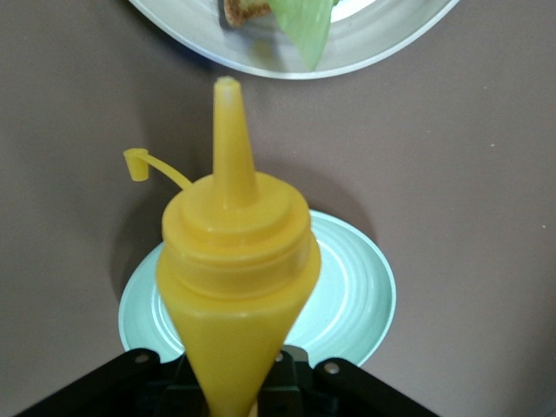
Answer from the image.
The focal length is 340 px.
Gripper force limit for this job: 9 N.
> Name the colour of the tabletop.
Greyish brown
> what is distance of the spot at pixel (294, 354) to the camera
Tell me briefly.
12.9 cm or so.
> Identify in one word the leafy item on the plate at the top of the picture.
Lettuce
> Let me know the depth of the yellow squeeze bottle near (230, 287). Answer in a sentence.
Its depth is about 7.8 cm.
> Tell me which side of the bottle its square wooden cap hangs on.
Left, but the cap is plastic, not wooden
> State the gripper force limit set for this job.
9 N
